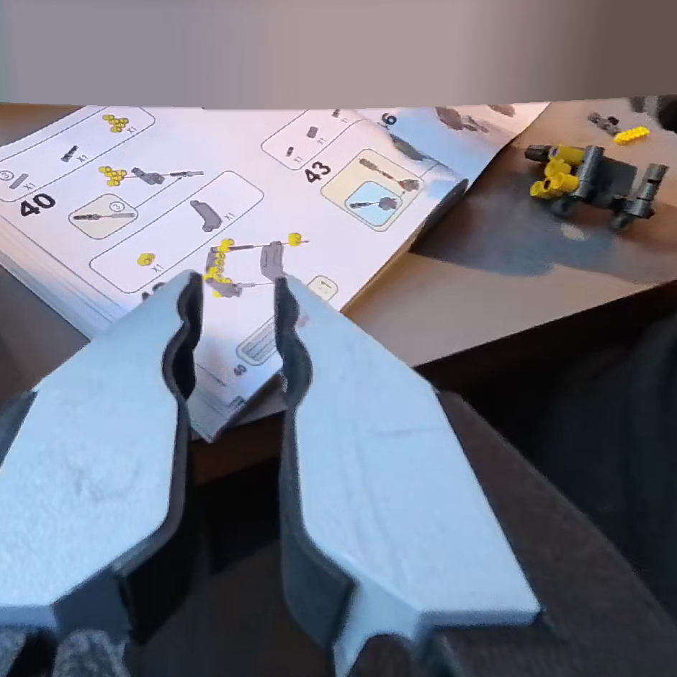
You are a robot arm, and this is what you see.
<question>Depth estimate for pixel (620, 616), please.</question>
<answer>70 millimetres, roughly.</answer>
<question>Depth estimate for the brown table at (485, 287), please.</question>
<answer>245 millimetres, roughly.</answer>
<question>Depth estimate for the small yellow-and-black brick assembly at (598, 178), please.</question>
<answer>300 millimetres, roughly.</answer>
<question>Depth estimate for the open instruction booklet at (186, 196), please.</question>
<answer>197 millimetres, roughly.</answer>
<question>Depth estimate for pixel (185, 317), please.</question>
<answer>112 millimetres, roughly.</answer>
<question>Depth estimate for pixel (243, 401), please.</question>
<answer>158 millimetres, roughly.</answer>
